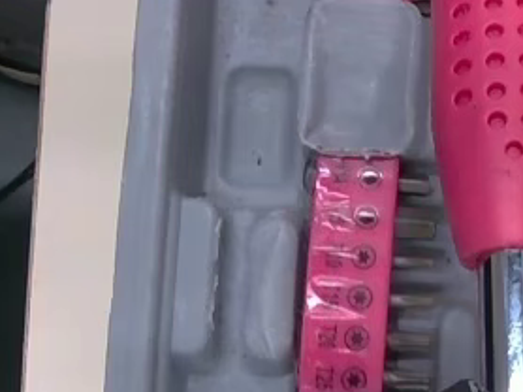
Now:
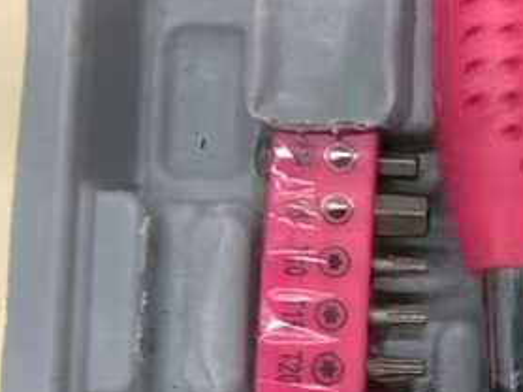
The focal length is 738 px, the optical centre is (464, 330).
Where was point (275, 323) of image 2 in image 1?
[317, 302]
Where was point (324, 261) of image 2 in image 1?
[355, 256]
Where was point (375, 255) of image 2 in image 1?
[394, 253]
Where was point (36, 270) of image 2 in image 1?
[135, 256]
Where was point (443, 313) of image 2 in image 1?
[445, 299]
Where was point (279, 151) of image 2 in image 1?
[322, 171]
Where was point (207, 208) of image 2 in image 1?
[267, 213]
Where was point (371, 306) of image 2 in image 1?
[391, 291]
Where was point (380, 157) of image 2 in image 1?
[400, 177]
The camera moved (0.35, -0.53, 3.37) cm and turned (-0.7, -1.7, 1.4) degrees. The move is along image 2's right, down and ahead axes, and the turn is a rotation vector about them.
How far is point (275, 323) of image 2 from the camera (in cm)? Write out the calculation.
In image 1: (317, 302)
Lens distortion: small
With the camera's turn undone = (317, 302) rotated by (0.7, 1.7, -1.4) degrees = (339, 296)
Parallax in x = 339 − 275 = 64 px
Pixels from centre = 339 − 464 = -125 px
Depth = (focal length × move right − pixels from centre × move ahead) ÷ parallax = (738 × 0.35 − (-125) × 3.37) ÷ 64 = (258.3 − (-421.25)) ÷ 64 = 679.55 ÷ 64 = 10.6 cm
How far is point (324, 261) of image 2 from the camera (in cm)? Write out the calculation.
In image 1: (355, 256)
Lens distortion: small
With the camera's turn undone = (355, 256) rotated by (0.7, 1.7, -1.4) degrees = (375, 250)
Parallax in x = 375 − 324 = 51 px
Pixels from centre = 375 − 464 = -89 px
Depth = (focal length × move right − pixels from centre × move ahead) ÷ parallax = (738 × 0.35 − (-89) × 3.37) ÷ 51 = (258.3 − (-299.93)) ÷ 51 = 558.23 ÷ 51 = 10.9 cm
